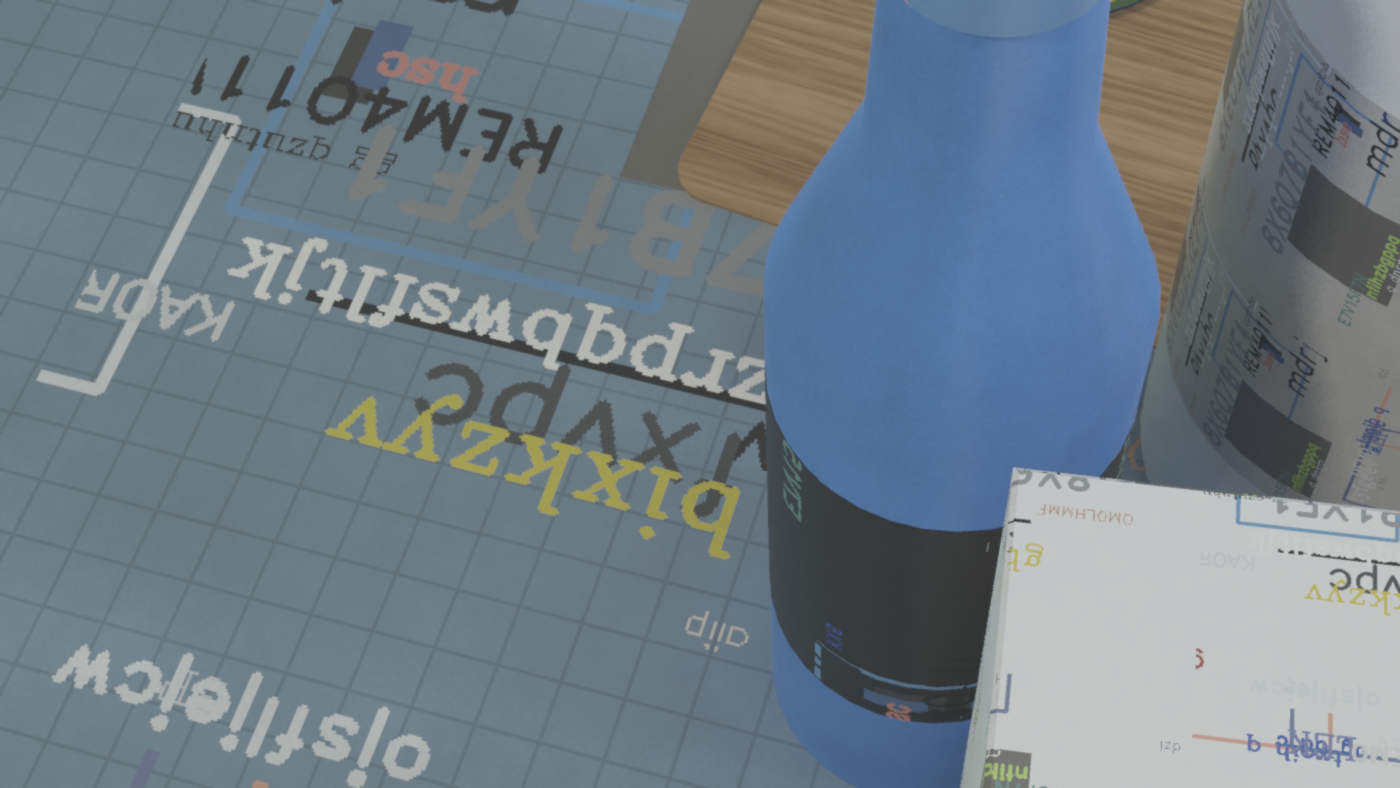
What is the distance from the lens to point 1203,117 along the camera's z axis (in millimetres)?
533

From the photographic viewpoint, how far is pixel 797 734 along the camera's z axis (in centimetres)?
45.6

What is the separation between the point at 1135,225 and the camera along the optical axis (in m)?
0.332

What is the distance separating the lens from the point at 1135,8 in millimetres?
550

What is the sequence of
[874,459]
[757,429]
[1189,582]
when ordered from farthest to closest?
[757,429] → [874,459] → [1189,582]

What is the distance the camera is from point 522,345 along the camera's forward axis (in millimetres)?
508

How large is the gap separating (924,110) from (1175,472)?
19.3 cm

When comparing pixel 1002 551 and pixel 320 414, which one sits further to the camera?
pixel 320 414

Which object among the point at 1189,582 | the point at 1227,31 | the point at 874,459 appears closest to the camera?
the point at 1189,582

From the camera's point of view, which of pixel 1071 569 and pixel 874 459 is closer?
pixel 1071 569

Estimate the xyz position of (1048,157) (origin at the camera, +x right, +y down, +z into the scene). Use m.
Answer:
(0.045, -0.031, 0.297)

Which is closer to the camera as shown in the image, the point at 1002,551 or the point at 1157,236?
the point at 1002,551

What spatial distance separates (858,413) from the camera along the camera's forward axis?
333 mm

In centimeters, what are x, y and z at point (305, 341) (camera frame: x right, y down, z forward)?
(-8.8, -1.2, 51.1)

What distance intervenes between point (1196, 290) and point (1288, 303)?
3.5 centimetres

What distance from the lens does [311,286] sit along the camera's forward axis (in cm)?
51.9

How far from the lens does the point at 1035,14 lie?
27.1 cm

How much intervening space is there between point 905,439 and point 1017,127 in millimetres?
59

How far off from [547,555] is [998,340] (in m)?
0.183

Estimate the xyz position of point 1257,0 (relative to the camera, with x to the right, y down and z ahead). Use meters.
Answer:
(0.089, -0.063, 0.364)

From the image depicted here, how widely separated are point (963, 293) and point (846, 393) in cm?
2.8

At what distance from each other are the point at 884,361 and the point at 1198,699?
2.79 inches

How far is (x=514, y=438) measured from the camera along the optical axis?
1.628 feet
